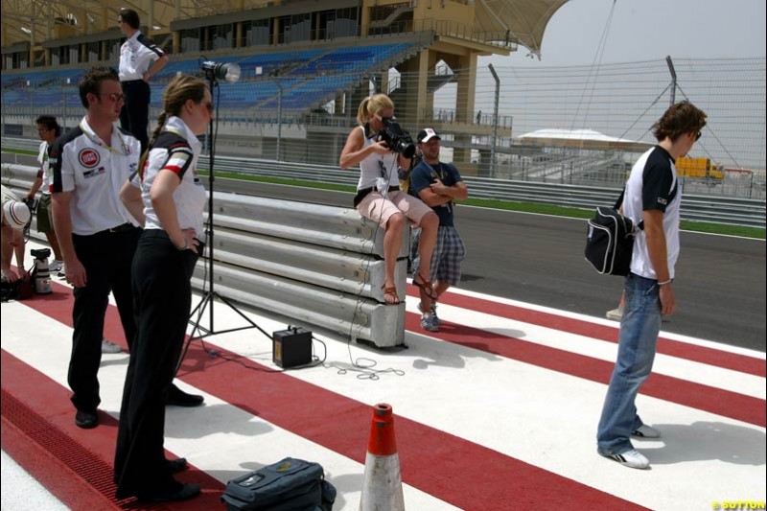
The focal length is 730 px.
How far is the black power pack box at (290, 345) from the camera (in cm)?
487.9
